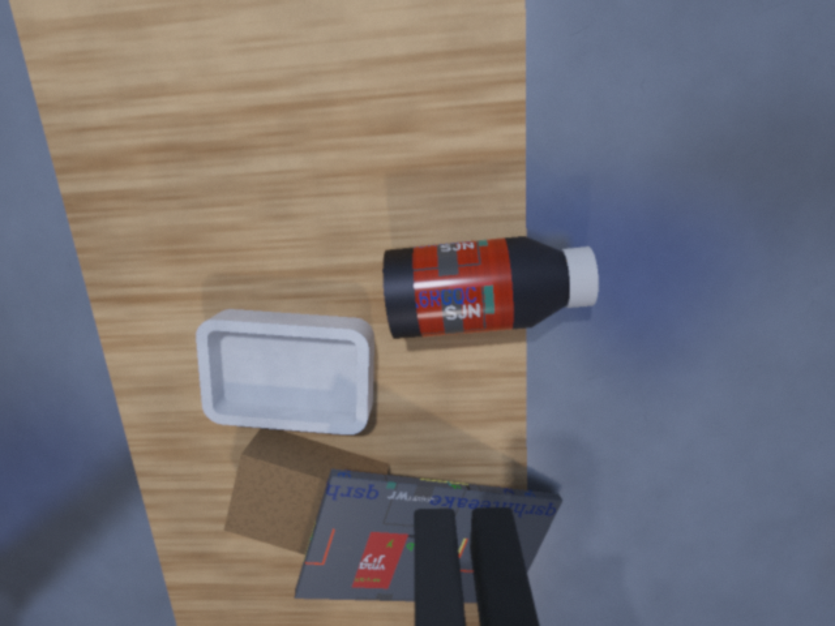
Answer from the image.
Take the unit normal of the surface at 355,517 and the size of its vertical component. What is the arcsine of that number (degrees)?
73 degrees.
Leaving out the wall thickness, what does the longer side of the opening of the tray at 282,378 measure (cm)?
8.6 cm.
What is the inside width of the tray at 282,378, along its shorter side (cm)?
5.3 cm.
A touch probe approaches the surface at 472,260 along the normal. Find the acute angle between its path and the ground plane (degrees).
43 degrees.
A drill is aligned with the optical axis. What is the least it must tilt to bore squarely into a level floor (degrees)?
17 degrees.
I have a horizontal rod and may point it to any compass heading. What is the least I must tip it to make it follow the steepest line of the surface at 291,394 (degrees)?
0 degrees.
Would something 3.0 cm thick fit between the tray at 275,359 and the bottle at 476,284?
No.
